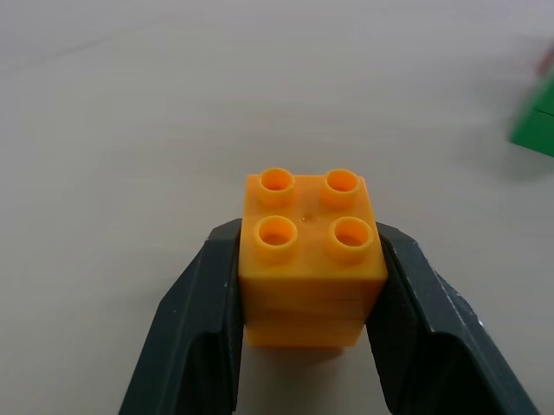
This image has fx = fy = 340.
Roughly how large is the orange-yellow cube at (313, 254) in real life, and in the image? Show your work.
True span ~ 4.8 cm
Edge pixels: (312, 347), (314, 175)
Span in the image = sqrt((314 - 312)**2 + (347 - 175)**2) = 172 px
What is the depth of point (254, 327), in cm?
8.6
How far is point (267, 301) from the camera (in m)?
0.076
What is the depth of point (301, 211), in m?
0.082
